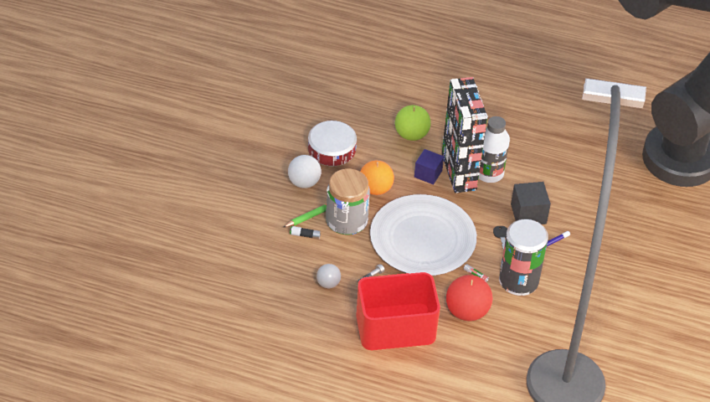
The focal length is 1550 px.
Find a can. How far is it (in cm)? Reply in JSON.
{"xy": [523, 257], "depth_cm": 245.0}
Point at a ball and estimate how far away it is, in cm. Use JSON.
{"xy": [304, 171], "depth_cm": 262.6}
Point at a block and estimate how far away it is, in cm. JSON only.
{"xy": [531, 202], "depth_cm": 259.6}
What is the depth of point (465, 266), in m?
2.551
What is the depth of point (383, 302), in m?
2.489
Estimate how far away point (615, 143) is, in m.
2.187
